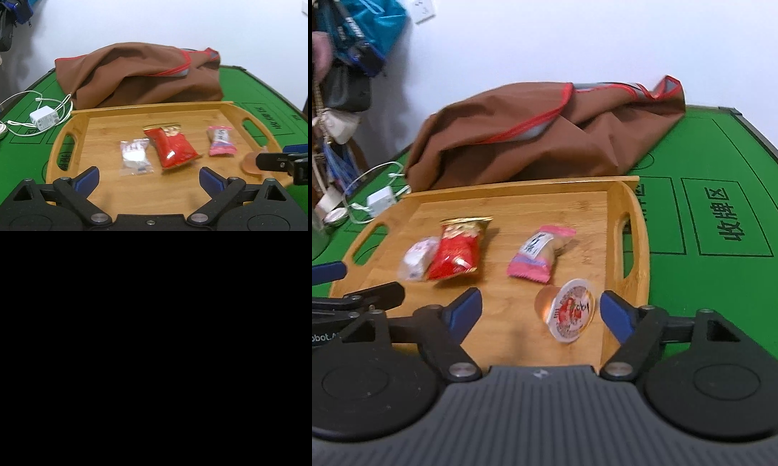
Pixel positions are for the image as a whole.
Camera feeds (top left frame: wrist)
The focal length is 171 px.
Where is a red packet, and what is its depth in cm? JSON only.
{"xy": [172, 148], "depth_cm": 23.3}
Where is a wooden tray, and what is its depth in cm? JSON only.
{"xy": [179, 198], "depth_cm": 20.1}
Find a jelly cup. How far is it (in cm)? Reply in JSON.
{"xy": [250, 163], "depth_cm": 21.5}
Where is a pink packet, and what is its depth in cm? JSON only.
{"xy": [221, 140], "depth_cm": 25.9}
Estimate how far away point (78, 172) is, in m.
0.230
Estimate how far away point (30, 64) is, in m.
0.716
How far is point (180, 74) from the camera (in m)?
0.349
